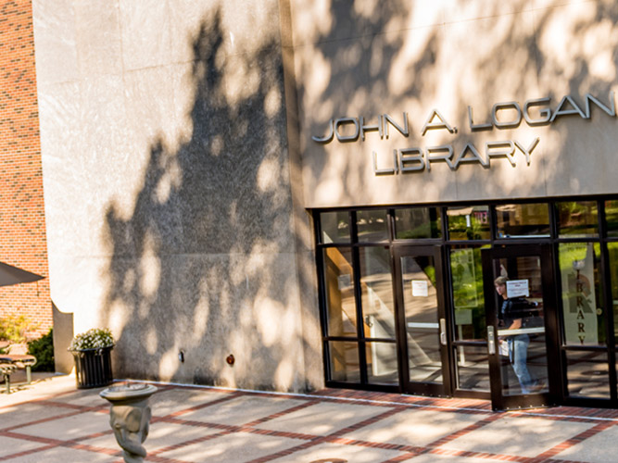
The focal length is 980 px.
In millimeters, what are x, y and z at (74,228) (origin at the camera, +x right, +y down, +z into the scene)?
(-4073, -56, 17186)

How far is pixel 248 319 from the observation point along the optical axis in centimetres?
1511

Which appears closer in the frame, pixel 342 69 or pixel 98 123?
pixel 342 69

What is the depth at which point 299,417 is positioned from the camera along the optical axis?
13.2 m

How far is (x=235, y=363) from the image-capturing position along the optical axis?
1534 centimetres

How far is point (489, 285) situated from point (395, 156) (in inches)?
89.5

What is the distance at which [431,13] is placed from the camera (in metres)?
13.1

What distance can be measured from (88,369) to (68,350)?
1492 mm

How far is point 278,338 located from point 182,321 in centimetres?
193

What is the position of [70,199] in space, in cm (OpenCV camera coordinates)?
(-413, -56, 1717)

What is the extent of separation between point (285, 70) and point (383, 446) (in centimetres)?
589

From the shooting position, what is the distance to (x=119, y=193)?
16.5 metres

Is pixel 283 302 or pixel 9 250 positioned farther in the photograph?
pixel 9 250

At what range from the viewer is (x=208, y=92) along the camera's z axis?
1524cm

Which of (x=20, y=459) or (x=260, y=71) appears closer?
(x=20, y=459)

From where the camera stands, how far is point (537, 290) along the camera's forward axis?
12.5 metres

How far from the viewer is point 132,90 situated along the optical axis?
16.1 m

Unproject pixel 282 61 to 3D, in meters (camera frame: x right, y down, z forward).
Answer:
(-0.39, -2.48, 14.36)

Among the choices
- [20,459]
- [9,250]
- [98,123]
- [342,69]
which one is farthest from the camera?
[9,250]

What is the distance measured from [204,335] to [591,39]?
756 centimetres

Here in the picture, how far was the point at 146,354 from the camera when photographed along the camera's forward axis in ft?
54.1

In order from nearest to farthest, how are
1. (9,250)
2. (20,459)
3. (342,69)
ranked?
(20,459) < (342,69) < (9,250)

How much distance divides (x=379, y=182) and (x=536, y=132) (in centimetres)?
247
